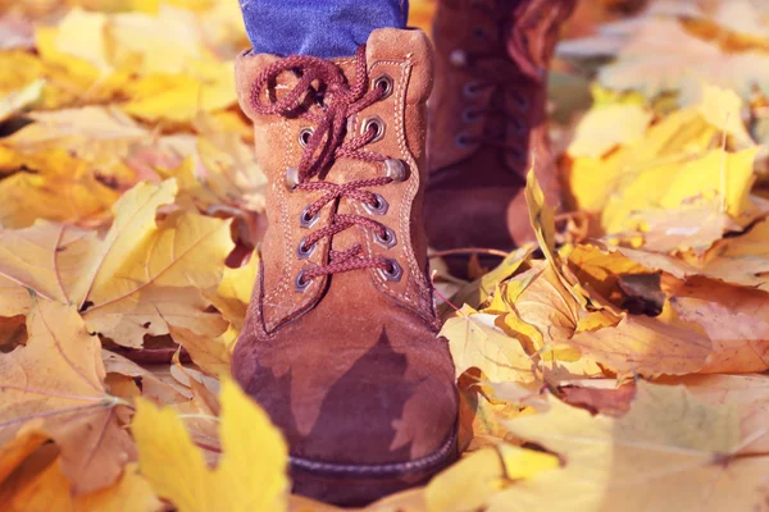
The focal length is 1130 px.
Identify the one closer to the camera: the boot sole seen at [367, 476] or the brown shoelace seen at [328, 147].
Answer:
It's the boot sole.
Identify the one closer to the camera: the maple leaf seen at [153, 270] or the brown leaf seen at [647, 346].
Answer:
It's the brown leaf.
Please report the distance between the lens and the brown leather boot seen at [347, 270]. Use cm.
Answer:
I'd say 56.8cm.
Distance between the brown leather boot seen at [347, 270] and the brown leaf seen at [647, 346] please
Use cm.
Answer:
My estimate is 15.1cm.
